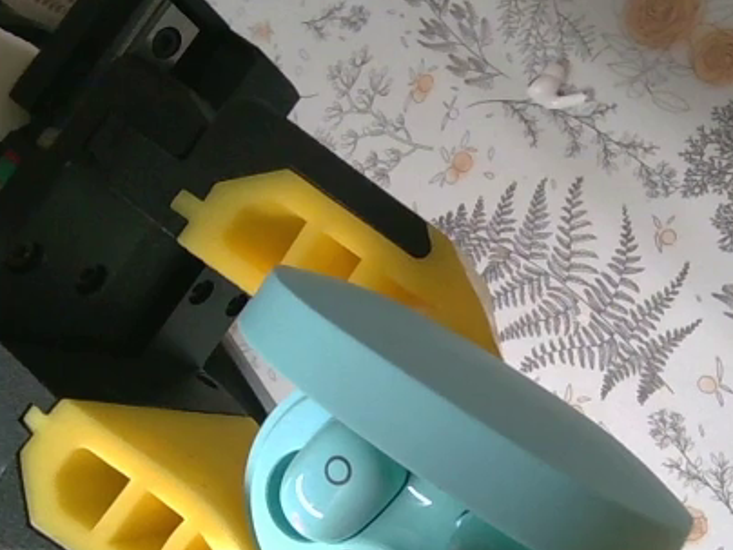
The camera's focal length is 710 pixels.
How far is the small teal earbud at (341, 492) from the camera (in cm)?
9.9
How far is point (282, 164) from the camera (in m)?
0.109
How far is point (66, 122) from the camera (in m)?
0.114
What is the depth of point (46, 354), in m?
0.120
